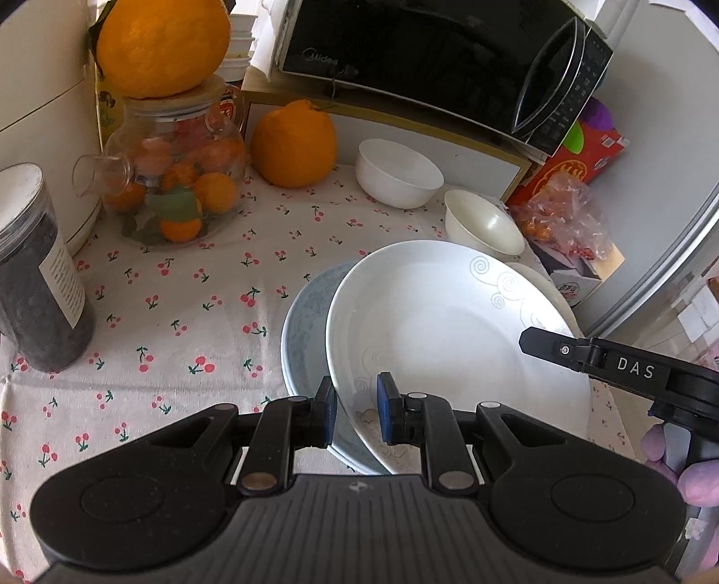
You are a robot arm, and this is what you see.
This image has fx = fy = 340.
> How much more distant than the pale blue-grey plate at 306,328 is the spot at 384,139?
roughly 19.0 centimetres
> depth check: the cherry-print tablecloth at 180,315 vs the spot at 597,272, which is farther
the spot at 597,272
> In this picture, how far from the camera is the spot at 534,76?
roughly 34.2 centimetres
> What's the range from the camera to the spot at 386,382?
roughly 13.2 centimetres
